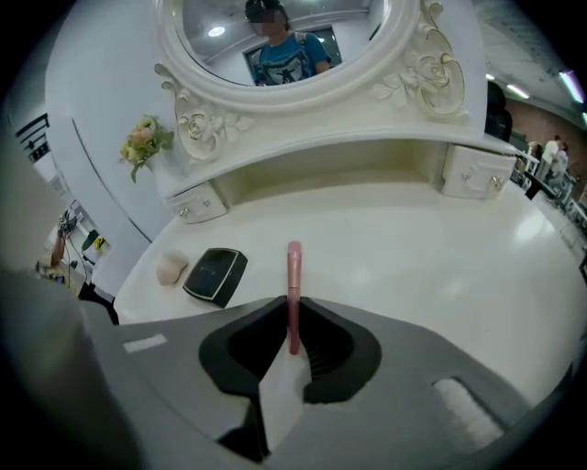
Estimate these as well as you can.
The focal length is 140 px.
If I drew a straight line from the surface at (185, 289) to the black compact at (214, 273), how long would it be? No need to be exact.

4 centimeters

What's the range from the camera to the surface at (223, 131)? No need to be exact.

26 centimeters

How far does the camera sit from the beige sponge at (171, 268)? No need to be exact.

16 centimeters

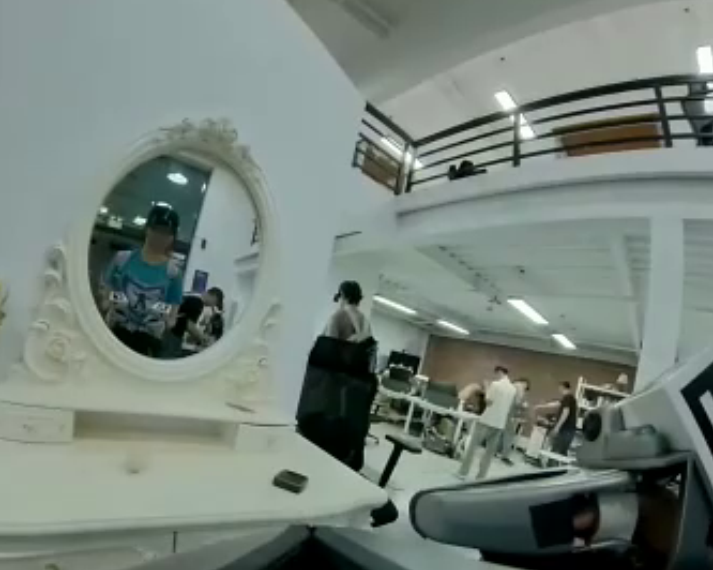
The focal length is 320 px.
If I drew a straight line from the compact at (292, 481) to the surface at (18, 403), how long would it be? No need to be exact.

60 centimeters

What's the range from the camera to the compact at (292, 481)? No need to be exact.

58 centimeters

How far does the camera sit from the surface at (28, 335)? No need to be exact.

50 centimeters

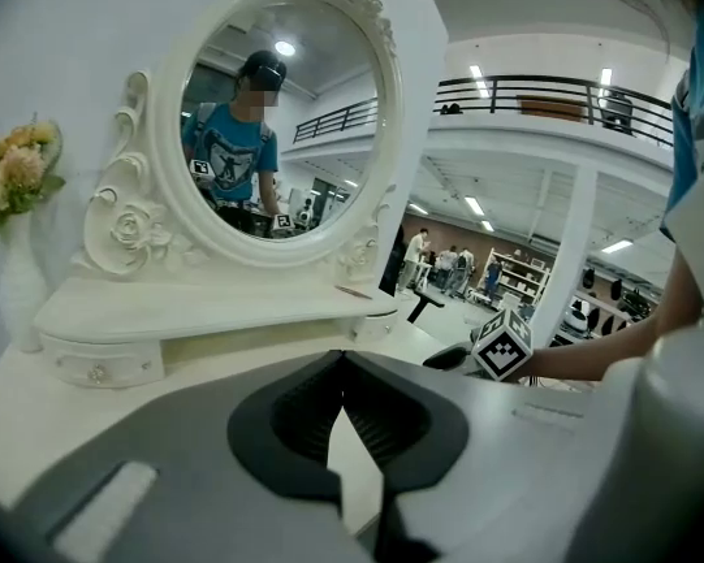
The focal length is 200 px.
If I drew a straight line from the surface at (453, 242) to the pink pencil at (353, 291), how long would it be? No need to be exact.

490 centimeters

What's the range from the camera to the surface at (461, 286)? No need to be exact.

471 centimeters

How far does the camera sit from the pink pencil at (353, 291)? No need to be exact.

54 centimeters

